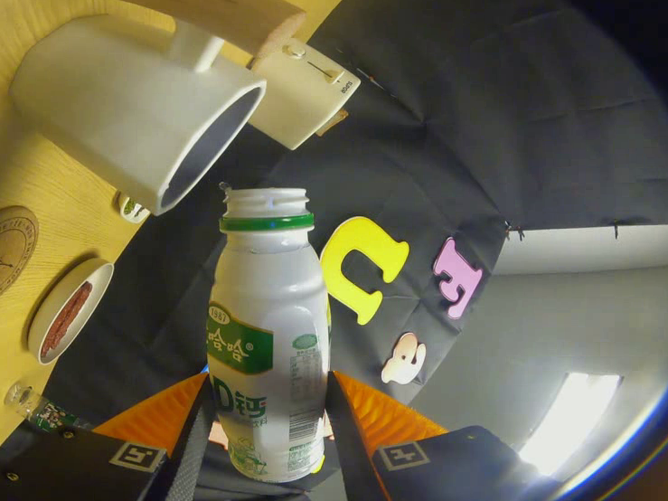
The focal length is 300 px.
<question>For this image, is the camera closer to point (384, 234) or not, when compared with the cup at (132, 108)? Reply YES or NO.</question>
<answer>NO</answer>
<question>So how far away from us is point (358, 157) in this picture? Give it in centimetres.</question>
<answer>Maybe 102.0 centimetres.</answer>
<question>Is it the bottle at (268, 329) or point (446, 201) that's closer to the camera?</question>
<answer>The bottle at (268, 329) is closer to the camera.</answer>
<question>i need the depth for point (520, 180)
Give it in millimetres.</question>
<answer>It's 1198 millimetres away.</answer>
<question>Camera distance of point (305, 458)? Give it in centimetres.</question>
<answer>It's roughly 11.8 centimetres from the lens.</answer>
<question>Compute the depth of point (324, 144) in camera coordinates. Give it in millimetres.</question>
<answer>Around 954 millimetres.</answer>
